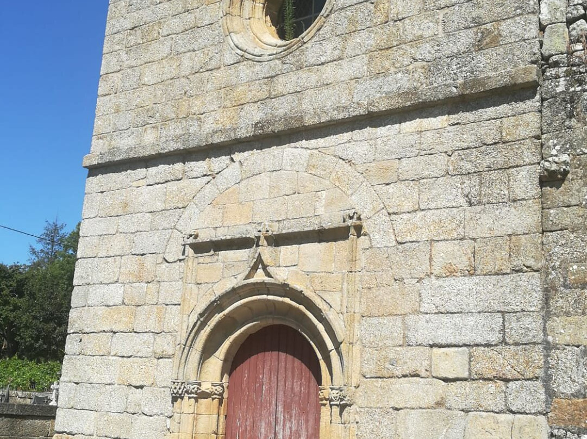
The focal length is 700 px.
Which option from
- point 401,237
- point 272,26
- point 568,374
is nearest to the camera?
point 568,374

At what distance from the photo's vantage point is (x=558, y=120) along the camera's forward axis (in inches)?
188

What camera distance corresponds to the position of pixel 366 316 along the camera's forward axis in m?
5.20

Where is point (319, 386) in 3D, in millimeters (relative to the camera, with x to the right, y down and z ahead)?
(205, 1293, 5453)

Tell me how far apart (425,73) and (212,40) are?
2.28 meters

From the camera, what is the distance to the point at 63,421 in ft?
21.5

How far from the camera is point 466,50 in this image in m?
5.25

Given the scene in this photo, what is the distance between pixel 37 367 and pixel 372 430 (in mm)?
15810

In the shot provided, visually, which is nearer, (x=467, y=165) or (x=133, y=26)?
(x=467, y=165)

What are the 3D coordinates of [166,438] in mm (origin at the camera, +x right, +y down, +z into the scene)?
(-1056, 1825, 5848)

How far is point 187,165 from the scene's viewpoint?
6.55 m

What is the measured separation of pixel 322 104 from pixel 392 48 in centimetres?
73

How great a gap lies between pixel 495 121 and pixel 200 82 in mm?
2910

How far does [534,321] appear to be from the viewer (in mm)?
4504

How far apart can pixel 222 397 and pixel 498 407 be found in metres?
2.41

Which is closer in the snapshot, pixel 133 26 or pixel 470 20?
pixel 470 20

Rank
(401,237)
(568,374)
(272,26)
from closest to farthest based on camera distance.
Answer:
(568,374) → (401,237) → (272,26)

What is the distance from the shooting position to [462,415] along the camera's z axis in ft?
15.2

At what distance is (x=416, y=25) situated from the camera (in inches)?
218

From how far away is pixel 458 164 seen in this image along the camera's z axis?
509cm

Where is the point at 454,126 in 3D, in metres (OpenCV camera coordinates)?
(1.19, -0.69, 5.18)

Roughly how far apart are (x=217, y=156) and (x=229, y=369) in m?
1.90

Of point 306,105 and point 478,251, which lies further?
point 306,105
